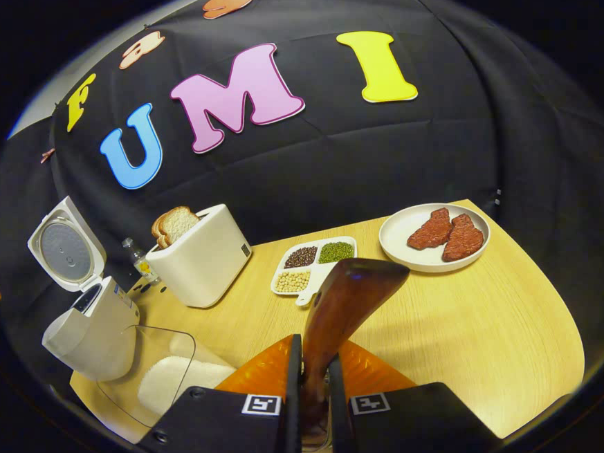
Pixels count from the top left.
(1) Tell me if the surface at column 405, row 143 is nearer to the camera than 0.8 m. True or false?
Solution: true
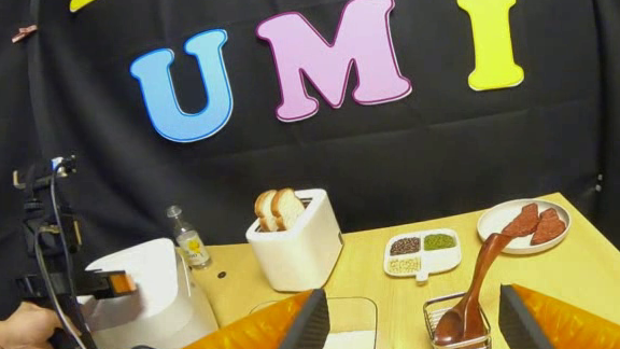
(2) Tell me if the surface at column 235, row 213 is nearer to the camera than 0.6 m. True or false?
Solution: false
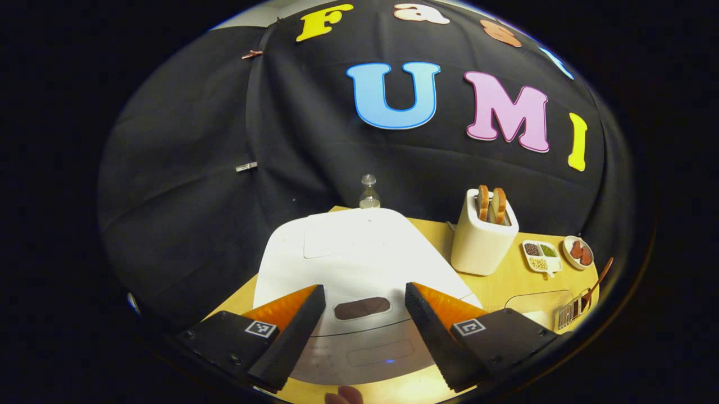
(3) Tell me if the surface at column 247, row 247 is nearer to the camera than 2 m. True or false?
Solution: true
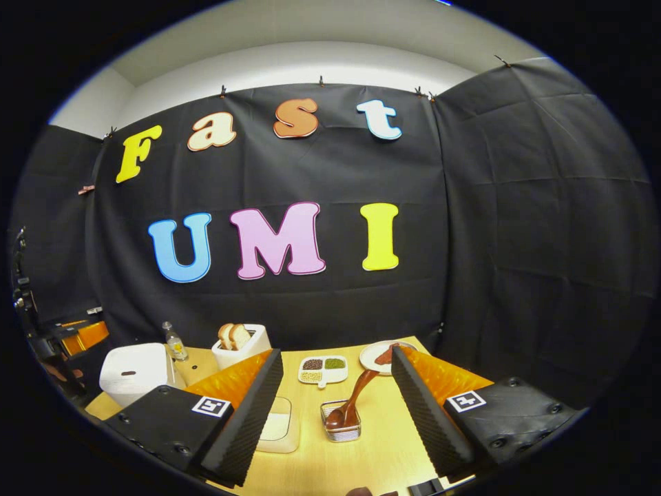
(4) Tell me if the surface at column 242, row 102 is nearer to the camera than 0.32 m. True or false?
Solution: false
